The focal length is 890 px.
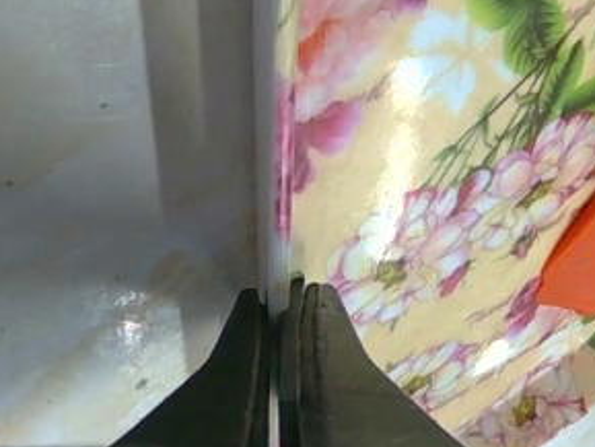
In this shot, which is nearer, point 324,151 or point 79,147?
point 79,147

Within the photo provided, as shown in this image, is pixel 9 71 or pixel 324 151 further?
pixel 324 151

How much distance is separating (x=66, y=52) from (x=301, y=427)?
0.050 m

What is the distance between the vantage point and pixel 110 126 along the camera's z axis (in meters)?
0.113

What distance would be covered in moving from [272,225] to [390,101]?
0.089 ft

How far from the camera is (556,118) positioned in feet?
0.566

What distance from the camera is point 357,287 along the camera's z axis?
16.7 centimetres

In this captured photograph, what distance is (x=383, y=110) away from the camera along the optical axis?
138 mm

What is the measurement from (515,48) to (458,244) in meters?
0.046

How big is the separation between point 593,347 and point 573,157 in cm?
10.5

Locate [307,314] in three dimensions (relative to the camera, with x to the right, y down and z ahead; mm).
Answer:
(1, 13, 129)

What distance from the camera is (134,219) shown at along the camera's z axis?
0.413ft

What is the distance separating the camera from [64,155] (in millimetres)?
111

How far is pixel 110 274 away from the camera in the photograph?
0.130 m

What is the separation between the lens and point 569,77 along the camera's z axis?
16.6 centimetres

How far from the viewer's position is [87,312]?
0.433 feet

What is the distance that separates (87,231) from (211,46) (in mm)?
31

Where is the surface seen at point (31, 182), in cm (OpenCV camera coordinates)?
(-3.3, -0.5, 11.1)

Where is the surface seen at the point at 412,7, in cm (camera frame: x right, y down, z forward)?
(1.7, -3.1, 12.8)

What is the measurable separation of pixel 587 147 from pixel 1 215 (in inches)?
4.97
